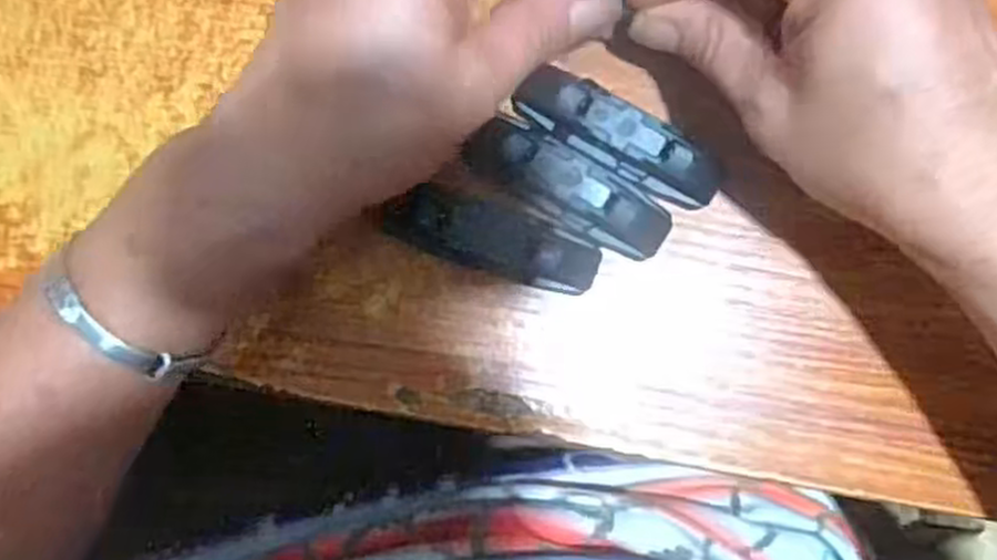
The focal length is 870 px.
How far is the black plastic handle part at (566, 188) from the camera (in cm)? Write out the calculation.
Edge pixels: (471, 136), (662, 244)
True size: about 7.3 cm
Size in the image = sqrt((662 - 471)^2 + (244 - 136)^2) = 219 px
Distance = focal length * true size / size in the image = 870 * 7.3 / 219 = 29.0 cm
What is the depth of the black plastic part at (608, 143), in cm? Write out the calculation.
Edge pixels: (526, 78), (717, 193)
True size: about 7.4 cm
Size in the image = sqrt((717 - 526)^2 + (193 - 78)^2) = 223 px
Distance = focal length * true size / size in the image = 870 * 7.4 / 223 = 28.9 cm
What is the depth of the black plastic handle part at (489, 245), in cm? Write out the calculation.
Edge pixels: (388, 202), (597, 272)
True size: about 7.3 cm
Size in the image = sqrt((597 - 388)^2 + (272 - 202)^2) = 220 px
Distance = focal length * true size / size in the image = 870 * 7.3 / 220 = 28.9 cm
